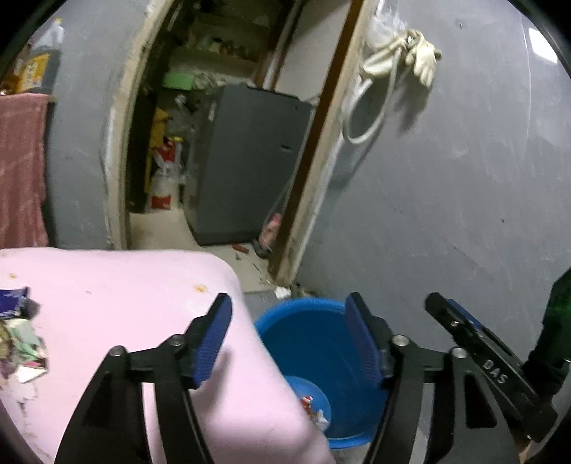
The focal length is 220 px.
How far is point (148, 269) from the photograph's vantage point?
21.9 centimetres

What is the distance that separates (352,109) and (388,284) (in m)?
0.587

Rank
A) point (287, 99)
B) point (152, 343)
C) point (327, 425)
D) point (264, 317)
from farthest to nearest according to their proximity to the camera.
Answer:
point (287, 99) > point (327, 425) > point (264, 317) > point (152, 343)

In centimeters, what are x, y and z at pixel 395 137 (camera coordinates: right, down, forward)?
(38.4, -36.3, 64.1)

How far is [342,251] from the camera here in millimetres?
885

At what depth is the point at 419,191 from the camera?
1.935ft

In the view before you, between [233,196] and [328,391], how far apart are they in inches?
37.38

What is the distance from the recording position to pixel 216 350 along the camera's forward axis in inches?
3.46

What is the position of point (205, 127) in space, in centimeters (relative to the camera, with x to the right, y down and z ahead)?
(-41.1, -57.0, 94.8)

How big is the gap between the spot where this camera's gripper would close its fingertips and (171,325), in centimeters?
11.8

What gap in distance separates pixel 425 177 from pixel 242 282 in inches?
34.60

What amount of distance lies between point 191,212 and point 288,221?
1.974 feet

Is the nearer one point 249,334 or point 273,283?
point 249,334

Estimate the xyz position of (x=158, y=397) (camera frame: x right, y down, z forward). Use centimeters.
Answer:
(-3.8, 4.6, 4.4)

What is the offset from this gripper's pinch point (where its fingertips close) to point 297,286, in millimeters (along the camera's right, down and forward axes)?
(51, 192, 932)

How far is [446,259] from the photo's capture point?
51.5cm

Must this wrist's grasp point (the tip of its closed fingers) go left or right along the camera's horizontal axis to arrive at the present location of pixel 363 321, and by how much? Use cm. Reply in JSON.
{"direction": "right", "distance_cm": 3.5}

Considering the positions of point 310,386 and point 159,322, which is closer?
point 159,322

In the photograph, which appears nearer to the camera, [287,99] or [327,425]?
[327,425]

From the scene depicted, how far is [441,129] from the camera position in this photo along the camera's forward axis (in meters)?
0.487

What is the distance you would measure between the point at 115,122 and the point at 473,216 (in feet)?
3.307

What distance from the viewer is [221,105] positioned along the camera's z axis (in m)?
0.792

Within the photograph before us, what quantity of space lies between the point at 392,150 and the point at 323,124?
0.920 ft

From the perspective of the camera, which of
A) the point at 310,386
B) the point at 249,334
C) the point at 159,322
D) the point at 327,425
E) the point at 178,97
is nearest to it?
the point at 159,322

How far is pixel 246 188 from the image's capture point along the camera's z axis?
3.575 feet

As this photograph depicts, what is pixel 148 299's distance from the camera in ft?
0.600

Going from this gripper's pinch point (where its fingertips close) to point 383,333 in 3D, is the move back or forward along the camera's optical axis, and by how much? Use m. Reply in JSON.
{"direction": "back", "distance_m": 0.049}
